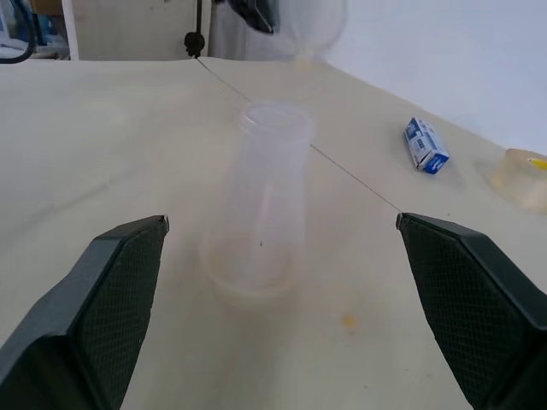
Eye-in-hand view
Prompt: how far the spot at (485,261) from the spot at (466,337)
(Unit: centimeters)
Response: 1.7 centimeters

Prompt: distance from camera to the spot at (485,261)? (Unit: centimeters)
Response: 6.7 centimeters

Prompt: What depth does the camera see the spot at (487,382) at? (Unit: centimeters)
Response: 6.4 centimeters

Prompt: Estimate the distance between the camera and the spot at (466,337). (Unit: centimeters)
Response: 7.0 centimeters

